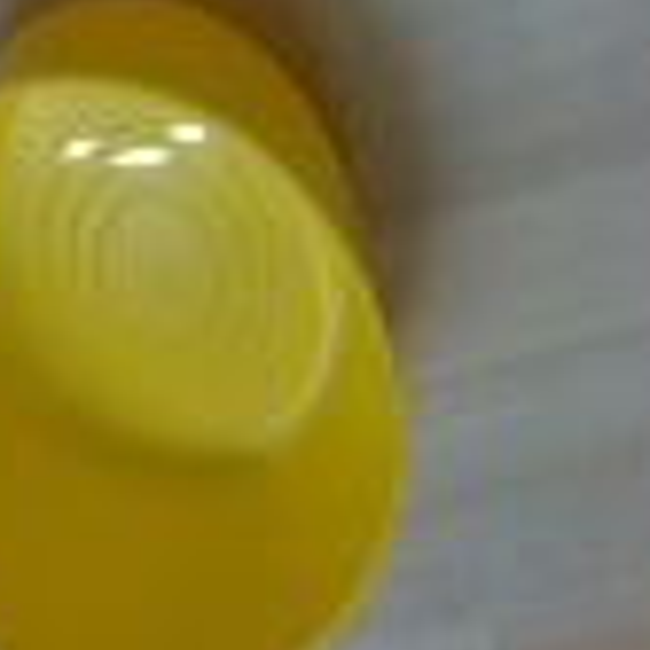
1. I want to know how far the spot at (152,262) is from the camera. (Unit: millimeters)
That's 232 millimeters.
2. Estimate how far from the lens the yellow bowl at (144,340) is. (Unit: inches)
About 9.5 inches from the camera.
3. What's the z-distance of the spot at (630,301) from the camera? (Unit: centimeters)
It's about 23.6 centimeters away.
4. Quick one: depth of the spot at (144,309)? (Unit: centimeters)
23.7 centimeters, roughly.
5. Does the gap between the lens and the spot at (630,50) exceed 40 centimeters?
No.
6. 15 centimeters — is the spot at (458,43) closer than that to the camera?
No.
